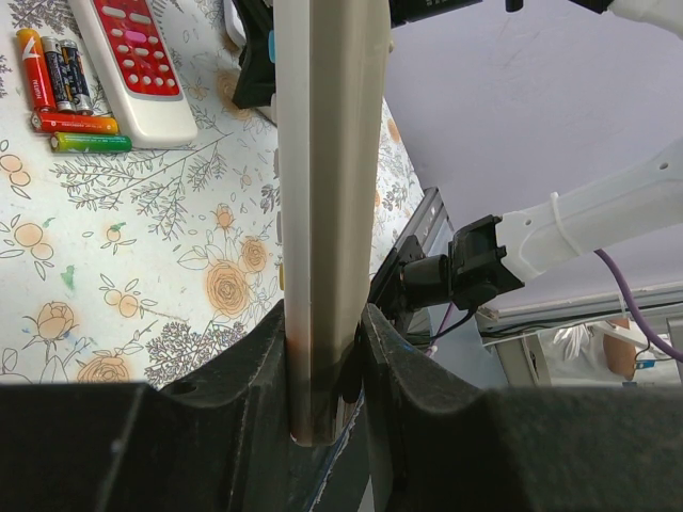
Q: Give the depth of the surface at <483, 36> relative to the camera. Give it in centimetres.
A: 62.7
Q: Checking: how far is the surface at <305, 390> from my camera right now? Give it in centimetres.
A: 10.7
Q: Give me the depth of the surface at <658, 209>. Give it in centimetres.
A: 35.6
